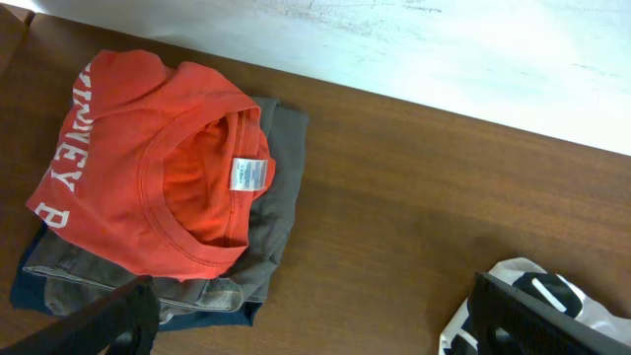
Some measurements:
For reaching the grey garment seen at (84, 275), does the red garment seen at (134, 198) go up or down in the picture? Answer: Down
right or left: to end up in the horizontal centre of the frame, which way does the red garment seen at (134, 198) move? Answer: Right
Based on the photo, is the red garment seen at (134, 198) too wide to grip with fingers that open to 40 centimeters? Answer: No
